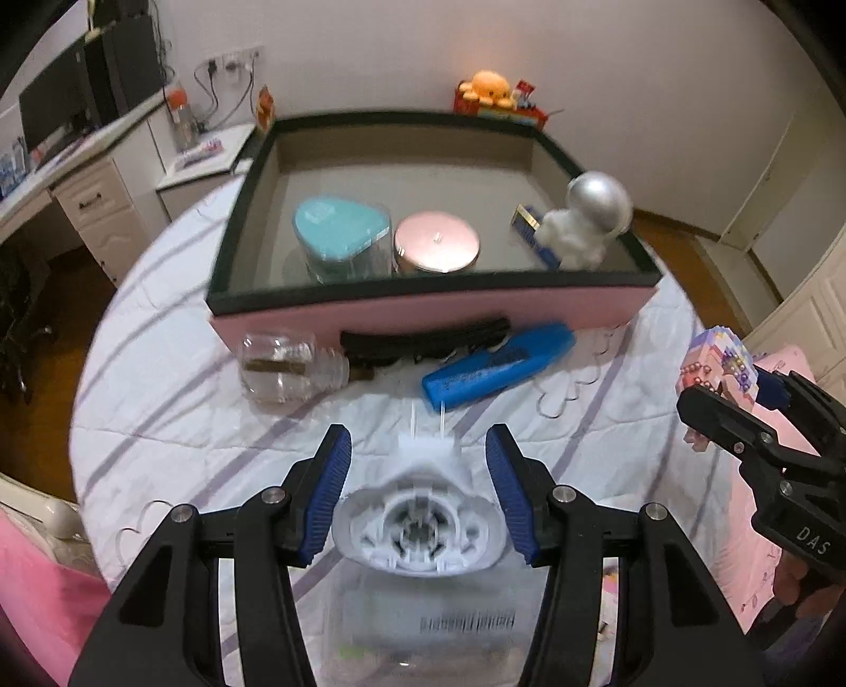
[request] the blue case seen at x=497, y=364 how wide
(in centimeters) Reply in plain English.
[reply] The true width of the blue case seen at x=497, y=364 is 2.3 cm.
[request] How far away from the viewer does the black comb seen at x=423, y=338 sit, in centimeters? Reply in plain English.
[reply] Seen from the camera, the black comb seen at x=423, y=338 lies at a depth of 17.5 cm.
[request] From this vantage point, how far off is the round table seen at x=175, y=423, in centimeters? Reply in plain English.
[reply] Relative to the camera, the round table seen at x=175, y=423 sits at a depth of 14.7 cm.
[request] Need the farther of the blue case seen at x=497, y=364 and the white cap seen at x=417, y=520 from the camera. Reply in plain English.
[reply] Out of the blue case seen at x=497, y=364 and the white cap seen at x=417, y=520, the one further from the camera is the blue case.
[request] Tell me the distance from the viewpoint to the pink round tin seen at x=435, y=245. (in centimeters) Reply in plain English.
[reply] Along the camera's viewing axis, the pink round tin seen at x=435, y=245 is 15.8 cm out.
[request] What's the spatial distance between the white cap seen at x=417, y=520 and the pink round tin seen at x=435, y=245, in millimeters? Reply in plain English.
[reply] The Euclidean distance from the white cap seen at x=417, y=520 to the pink round tin seen at x=435, y=245 measures 125 mm.
